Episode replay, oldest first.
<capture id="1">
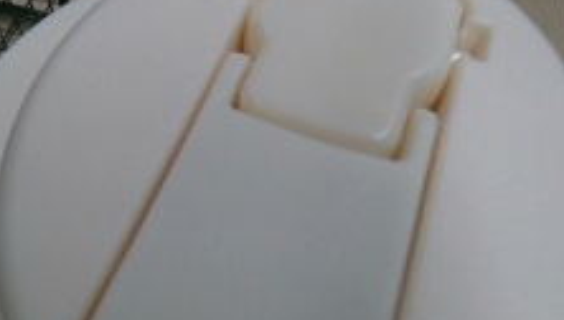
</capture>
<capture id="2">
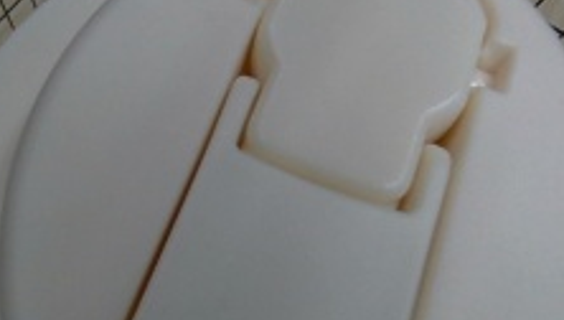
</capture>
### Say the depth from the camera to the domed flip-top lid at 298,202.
2.2 inches

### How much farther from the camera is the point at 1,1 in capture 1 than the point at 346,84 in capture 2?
9.3 inches

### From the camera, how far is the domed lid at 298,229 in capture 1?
2.1 inches

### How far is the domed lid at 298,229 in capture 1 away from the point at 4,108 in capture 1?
1.7 inches

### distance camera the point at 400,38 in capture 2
2.6 inches

